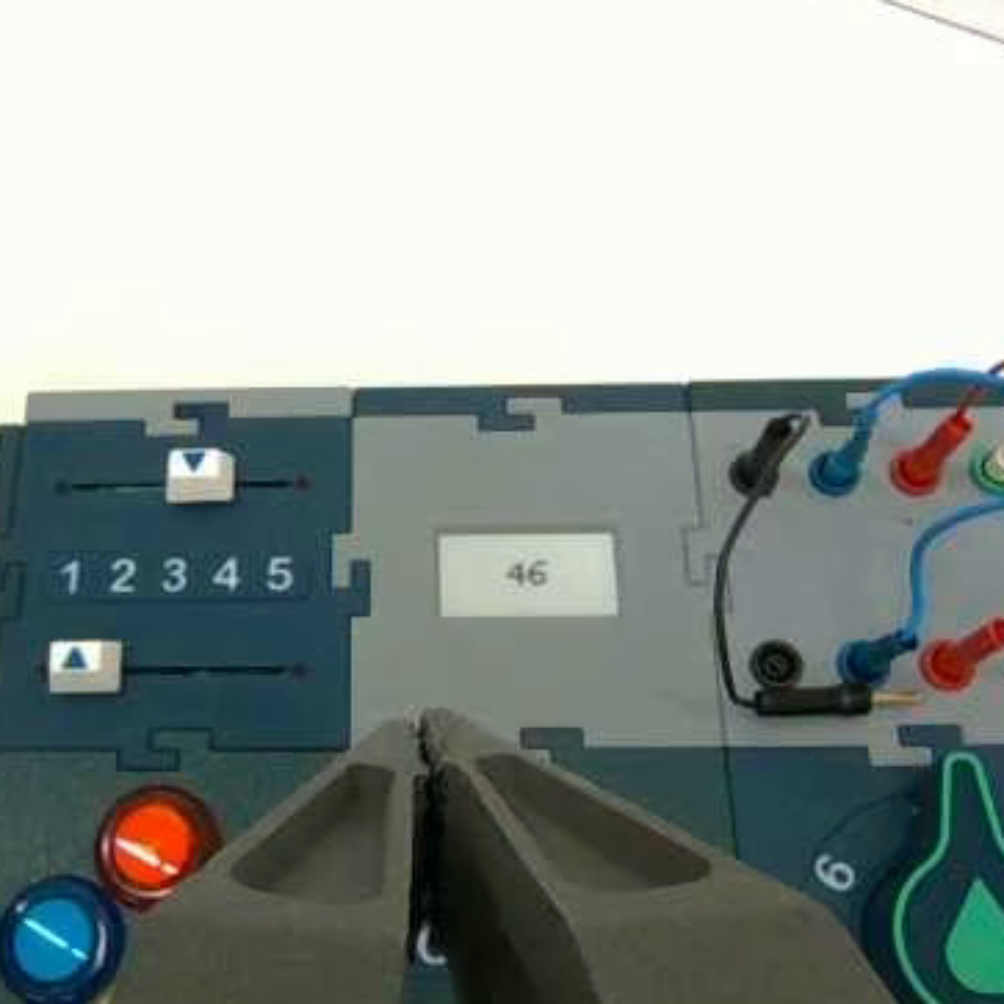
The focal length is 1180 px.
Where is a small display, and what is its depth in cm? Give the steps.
Position in the image: (529, 576)
Endpoints: (438, 575), (615, 575)
Apparent size = 615 − 438 = 177 px
True size ≈ 4.9 cm
Depth = focal length × true size / apparent size = 1180 × 4.9 / 177 = 32.7 cm
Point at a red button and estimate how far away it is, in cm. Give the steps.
Position in the image: (159, 842)
Endpoints: (107, 887), (197, 797)
Apparent size = √((197 − 107)² + (887 − 797)²) = 127 px
True size ≈ 3.1 cm
Depth = focal length × true size / apparent size = 1180 × 3.1 / 127 = 28.8 cm
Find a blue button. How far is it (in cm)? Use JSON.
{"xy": [56, 944], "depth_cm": 29.1}
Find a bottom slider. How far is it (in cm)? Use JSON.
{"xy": [81, 670], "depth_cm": 31.2}
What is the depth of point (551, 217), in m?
0.474
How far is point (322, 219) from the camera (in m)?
0.480
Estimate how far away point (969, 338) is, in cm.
44.4
